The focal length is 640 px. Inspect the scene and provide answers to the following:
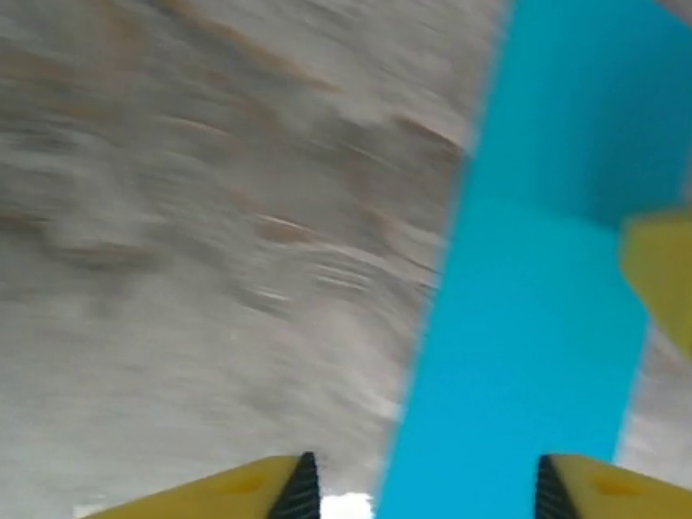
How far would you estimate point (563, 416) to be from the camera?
0.203 meters

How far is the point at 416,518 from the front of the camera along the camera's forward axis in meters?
0.179

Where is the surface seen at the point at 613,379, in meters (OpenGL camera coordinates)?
(0.093, -0.042, -0.212)

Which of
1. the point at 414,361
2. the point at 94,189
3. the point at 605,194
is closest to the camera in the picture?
the point at 94,189

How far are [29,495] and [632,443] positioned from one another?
19.0 centimetres

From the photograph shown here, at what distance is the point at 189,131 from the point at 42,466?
7.4cm

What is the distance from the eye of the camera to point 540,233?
18.9 cm

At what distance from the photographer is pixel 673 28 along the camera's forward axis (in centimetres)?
20.6

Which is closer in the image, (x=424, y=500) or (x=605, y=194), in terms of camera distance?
(x=424, y=500)

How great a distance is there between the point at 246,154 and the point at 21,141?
0.043 metres

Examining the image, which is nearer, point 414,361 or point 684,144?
point 414,361

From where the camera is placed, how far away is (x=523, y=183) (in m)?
0.183

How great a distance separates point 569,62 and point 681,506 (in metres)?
0.150

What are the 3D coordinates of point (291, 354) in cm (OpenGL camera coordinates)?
(-1.3, -2.3, -15.5)

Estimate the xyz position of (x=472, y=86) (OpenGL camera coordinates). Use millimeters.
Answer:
(35, 47, -170)

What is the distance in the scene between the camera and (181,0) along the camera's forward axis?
0.134 meters

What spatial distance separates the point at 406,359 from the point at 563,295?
0.060 metres

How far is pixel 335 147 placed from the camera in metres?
0.154

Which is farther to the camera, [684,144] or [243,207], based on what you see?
[684,144]

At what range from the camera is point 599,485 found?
76 mm

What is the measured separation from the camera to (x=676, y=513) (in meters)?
0.067

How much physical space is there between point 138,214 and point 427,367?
8.5 centimetres

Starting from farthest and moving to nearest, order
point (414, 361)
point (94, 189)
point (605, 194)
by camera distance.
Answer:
point (605, 194)
point (414, 361)
point (94, 189)
